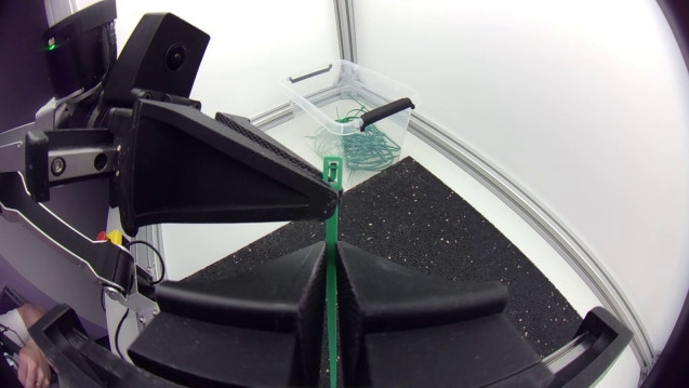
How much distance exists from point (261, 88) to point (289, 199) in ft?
2.145

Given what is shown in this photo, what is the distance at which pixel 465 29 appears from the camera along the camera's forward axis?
0.358 meters

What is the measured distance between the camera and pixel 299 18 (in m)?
0.544

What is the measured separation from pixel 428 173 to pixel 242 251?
401 millimetres

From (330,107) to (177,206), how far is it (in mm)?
690

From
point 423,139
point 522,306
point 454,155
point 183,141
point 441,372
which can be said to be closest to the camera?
point 441,372

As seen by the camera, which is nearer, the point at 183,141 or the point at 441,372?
the point at 441,372

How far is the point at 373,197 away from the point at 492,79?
1.110 ft

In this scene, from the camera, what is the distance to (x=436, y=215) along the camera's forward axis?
0.433 metres

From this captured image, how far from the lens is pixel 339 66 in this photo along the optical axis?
566 mm

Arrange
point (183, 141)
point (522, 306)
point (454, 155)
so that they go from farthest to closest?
point (454, 155)
point (522, 306)
point (183, 141)

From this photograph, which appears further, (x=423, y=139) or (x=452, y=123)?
(x=423, y=139)

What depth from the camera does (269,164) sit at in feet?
0.268

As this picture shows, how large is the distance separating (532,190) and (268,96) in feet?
2.382

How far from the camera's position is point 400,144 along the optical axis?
0.495 meters

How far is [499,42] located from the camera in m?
0.317

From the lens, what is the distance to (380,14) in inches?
20.23

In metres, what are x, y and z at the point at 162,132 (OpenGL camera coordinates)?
(-0.065, 0.021, -0.069)

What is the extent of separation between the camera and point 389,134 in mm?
484

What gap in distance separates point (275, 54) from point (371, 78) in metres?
0.289

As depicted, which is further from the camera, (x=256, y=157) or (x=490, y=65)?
(x=490, y=65)

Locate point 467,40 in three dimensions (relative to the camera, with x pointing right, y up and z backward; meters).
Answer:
(0.248, 0.297, -0.370)

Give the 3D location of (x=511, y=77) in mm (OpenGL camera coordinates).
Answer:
(311, 209, -339)
